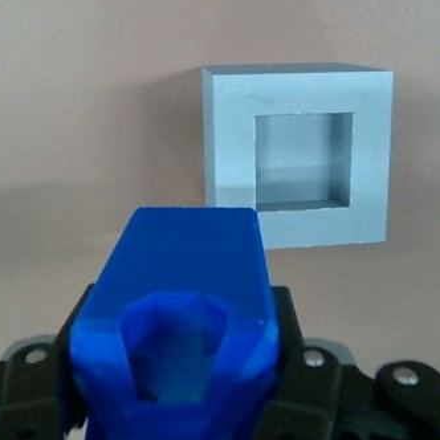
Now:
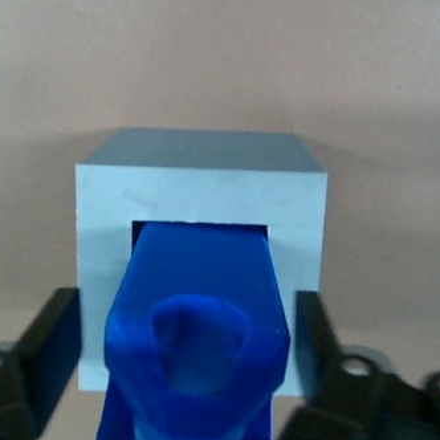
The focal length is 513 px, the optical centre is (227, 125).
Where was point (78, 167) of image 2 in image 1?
[215, 76]
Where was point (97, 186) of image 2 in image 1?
[229, 90]
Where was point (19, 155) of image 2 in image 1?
[118, 103]
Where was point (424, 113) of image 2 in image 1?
[428, 27]
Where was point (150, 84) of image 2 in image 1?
[218, 30]
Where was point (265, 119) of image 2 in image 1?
[310, 47]
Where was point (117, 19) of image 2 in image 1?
out of view
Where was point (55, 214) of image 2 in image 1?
[152, 148]
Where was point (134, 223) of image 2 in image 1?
[256, 119]
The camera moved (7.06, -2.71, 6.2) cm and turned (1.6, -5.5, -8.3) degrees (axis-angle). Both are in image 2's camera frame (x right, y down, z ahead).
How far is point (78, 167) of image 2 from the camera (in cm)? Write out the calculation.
Same point in image 1: (215, 76)
Lens distortion: small
With the camera's turn undone = (215, 76) rotated by (-1.6, 5.5, 8.3) degrees = (270, 93)
Disparity in x = 270 - 78 = 192 px
Pixels from centre = 270 - 227 = 43 px
Depth = (focal length * move right - pixels from centre * move ahead) / disparity = (513 * 7.06 - 43 * 6.2) / 192 = (3621.78 - 266.6) / 192 = 3355.18 / 192 = 17.5 cm
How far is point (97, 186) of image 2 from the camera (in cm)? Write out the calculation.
Same point in image 1: (229, 90)
Lens distortion: small
With the camera's turn undone = (229, 90) rotated by (-1.6, 5.5, 8.3) degrees = (282, 108)
Disparity in x = 282 - 97 = 185 px
Pixels from centre = 282 - 227 = 55 px
Depth = (focal length * move right - pixels from centre * move ahead) / disparity = (513 * 7.06 - 55 * 6.2) / 185 = (3621.78 - 341) / 185 = 3280.78 / 185 = 17.7 cm
